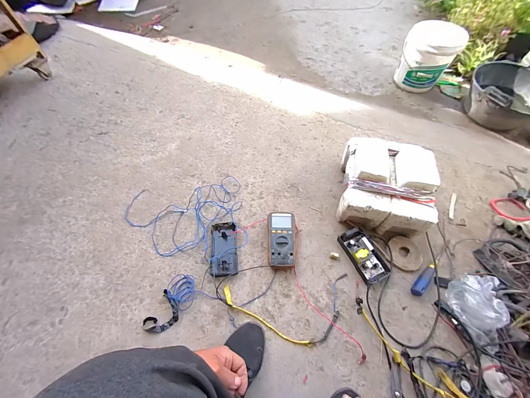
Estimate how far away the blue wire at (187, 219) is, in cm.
77.9
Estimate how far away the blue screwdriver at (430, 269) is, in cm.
72.1
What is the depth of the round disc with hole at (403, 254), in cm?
74.8
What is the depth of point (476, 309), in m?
0.595
